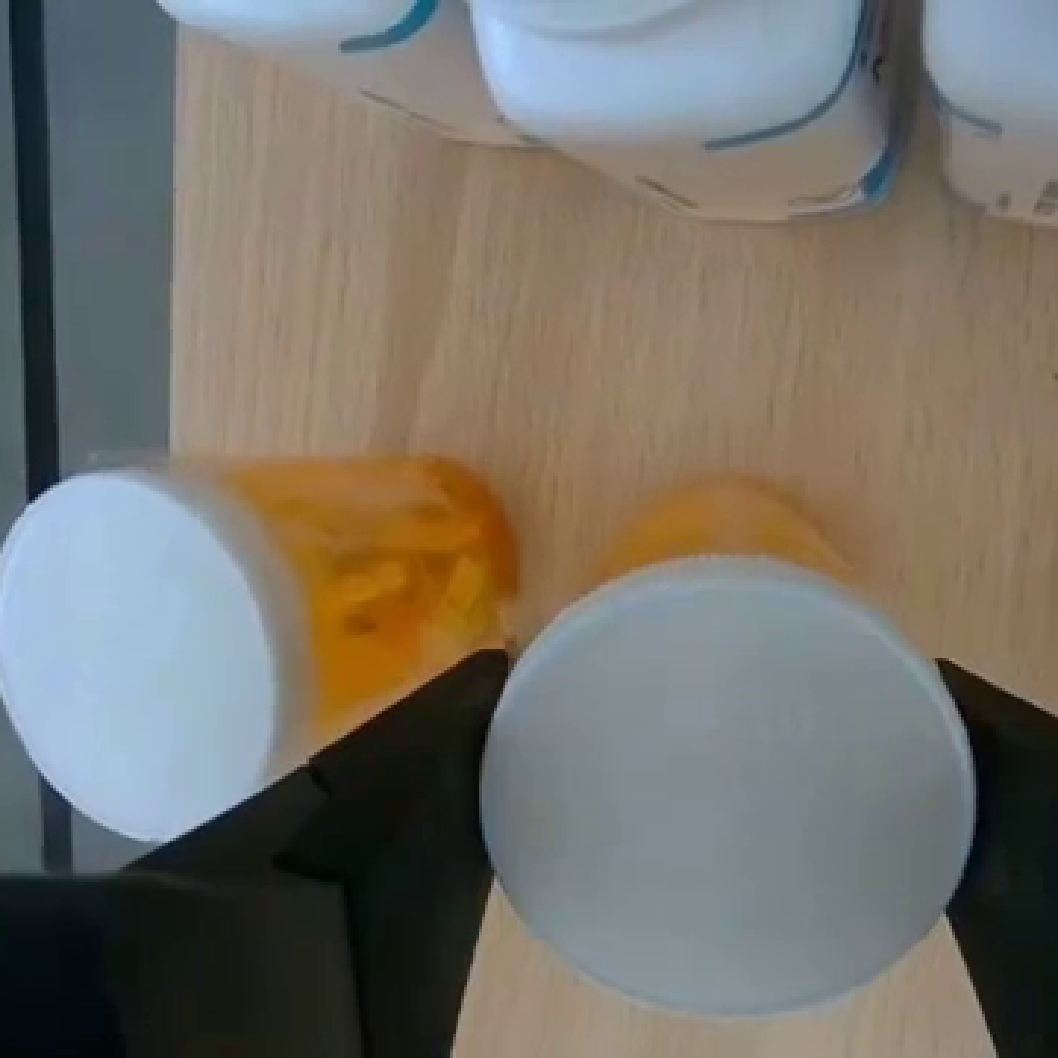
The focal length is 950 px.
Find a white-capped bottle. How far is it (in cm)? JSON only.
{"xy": [427, 54], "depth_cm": 10.2}
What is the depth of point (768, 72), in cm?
8.0
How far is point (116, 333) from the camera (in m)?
1.363
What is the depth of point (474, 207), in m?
0.154
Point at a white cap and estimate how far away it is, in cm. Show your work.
Position in the image: (727, 759)
Endpoints: (483, 787), (974, 787)
Apparent size = 974 − 483 = 491 px
Actual size ≈ 4.3 cm
Distance from the camera = focal length × actual size / apparent size = 950 × 4.3 / 491 = 8.3 cm
